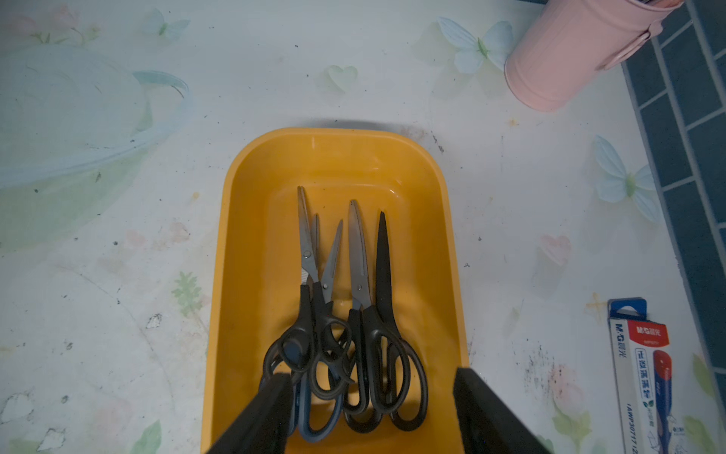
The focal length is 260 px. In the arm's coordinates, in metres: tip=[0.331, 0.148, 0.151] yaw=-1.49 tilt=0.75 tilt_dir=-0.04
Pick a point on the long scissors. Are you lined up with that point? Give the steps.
Long scissors: pixel (366, 322)
Where the gripper would land, going straight down: (352, 346)
Gap right in the image: about 0.012 m
Gap up in the image: about 0.016 m
Image right, in the arm's axes = (cos(yaw), sin(yaw)) = (cos(-1.49), sin(-1.49)) = (0.081, -0.997)
Image up, in the arm's axes = (-sin(yaw), cos(yaw)) = (0.997, 0.081)
Move = gap right * image right + gap up * image up = 0.012 * (0.081, -0.997) + 0.016 * (0.997, 0.081) = (0.017, -0.011) m
New position = tip + move = (0.331, 0.148) + (0.017, -0.011) = (0.348, 0.137) m
Distance to move = sqrt(0.017^2 + (-0.011)^2) = 0.02025 m
Lined up (within 0.02 m)? 0.02025 >= 0.02, so no
